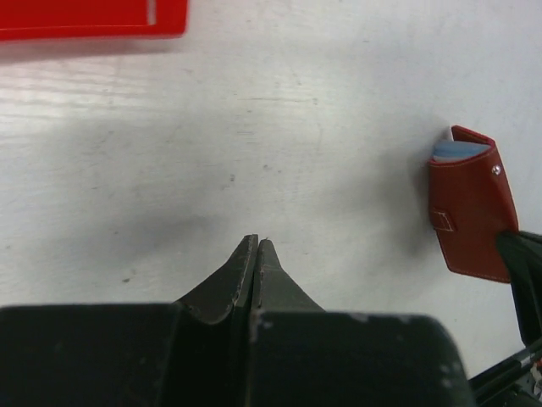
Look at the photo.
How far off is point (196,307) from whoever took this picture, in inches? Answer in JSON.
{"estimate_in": 2.9}
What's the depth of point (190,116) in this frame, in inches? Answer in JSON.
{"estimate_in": 7.4}
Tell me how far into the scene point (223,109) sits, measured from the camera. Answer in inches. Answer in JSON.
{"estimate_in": 7.7}
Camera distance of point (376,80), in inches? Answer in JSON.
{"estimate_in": 9.6}
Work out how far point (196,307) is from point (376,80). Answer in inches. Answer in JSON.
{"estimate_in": 8.9}
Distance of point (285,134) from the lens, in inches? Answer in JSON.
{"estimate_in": 8.6}
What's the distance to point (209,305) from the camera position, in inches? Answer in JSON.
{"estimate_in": 3.0}
